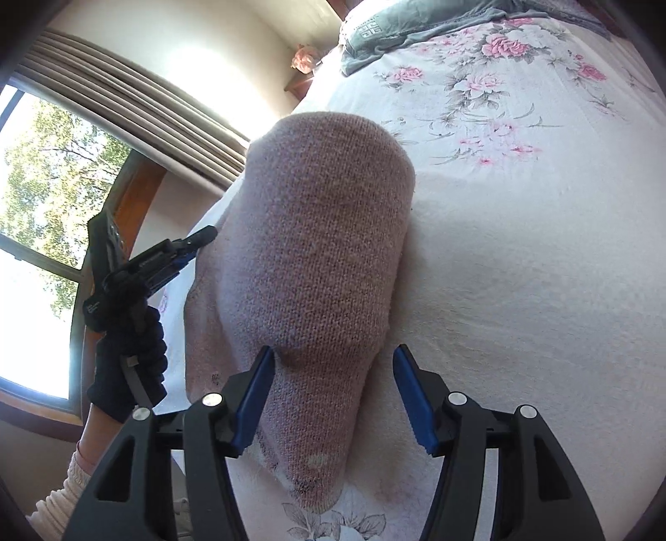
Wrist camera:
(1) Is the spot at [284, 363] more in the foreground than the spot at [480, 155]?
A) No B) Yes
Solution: B)
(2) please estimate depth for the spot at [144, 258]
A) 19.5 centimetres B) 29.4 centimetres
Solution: A)
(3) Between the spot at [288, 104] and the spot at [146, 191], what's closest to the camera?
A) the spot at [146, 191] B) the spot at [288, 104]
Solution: A)
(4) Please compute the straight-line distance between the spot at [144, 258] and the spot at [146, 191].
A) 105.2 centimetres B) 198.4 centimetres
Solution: A)
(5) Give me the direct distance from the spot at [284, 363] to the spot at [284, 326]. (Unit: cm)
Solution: 2.1 centimetres
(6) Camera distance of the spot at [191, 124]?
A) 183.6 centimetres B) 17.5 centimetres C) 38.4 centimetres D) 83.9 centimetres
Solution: D)
